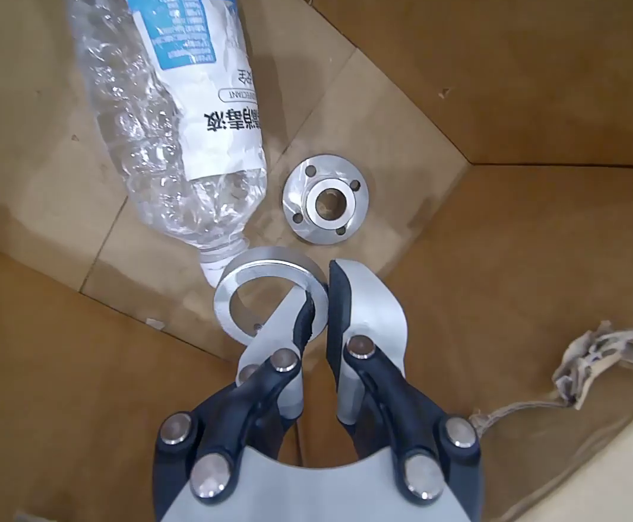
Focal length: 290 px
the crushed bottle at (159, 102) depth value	5 in
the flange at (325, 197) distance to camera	8 in
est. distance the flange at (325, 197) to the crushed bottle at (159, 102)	4 in
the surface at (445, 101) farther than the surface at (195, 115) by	1 in
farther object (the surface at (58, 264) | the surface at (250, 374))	The surface at (58, 264)
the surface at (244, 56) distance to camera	5 in
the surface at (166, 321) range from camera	8 in
